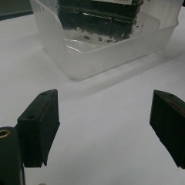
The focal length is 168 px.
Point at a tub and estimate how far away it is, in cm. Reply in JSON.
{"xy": [98, 58], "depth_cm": 23.7}
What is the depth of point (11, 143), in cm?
6.3
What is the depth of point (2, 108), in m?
0.211
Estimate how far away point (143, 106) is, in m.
0.224
